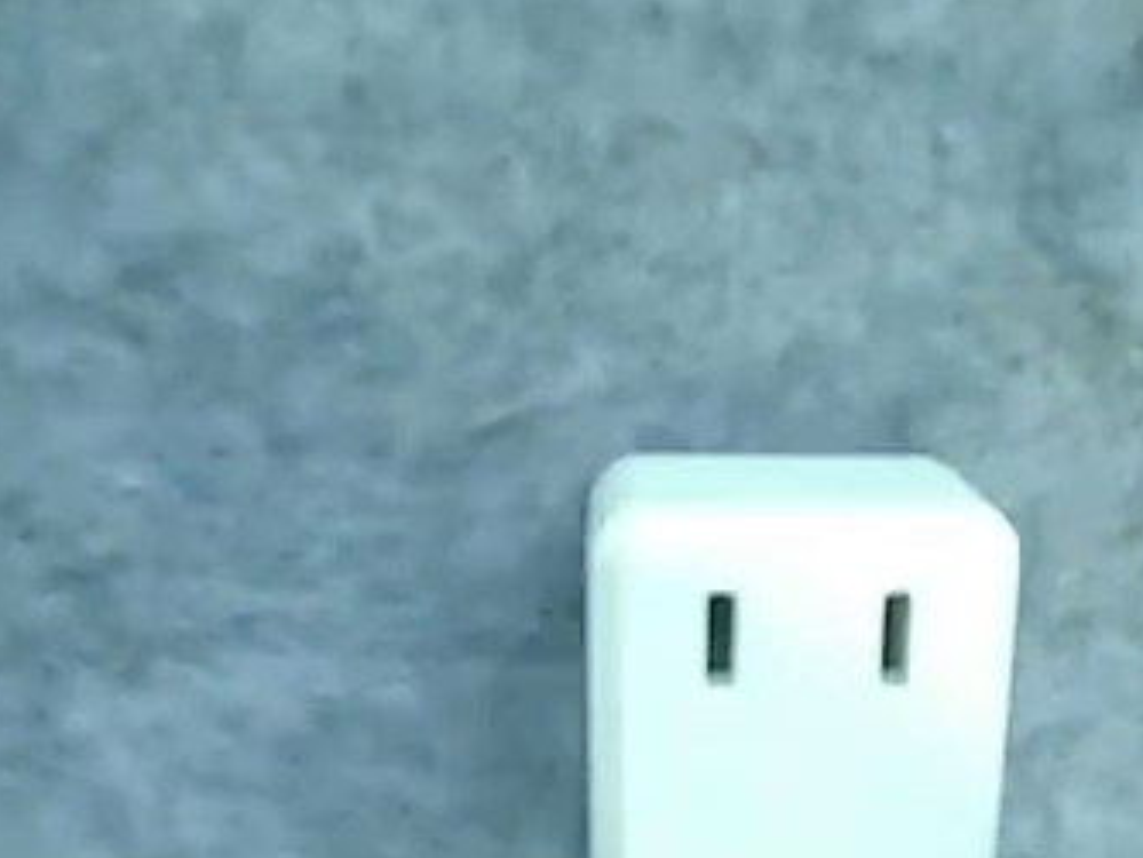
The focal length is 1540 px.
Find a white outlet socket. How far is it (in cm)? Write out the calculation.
Position in the image: (801, 787)
Endpoints: (588, 806), (1000, 806)
Size in the image = 1000 - 588 = 412 px
Actual size: about 2.9 cm
Depth = focal length * actual size / size in the image = 1540 * 2.9 / 412 = 10.8 cm
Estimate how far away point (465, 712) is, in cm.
12.5
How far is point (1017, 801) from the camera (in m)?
0.13
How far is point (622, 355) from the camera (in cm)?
11.8
